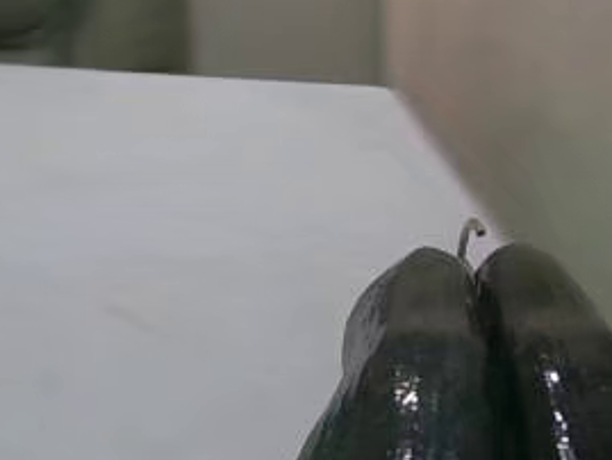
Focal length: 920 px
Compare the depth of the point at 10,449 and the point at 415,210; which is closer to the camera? the point at 10,449
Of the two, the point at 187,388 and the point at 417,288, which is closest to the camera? the point at 417,288
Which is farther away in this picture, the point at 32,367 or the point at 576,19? the point at 576,19
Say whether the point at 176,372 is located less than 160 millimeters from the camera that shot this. nope
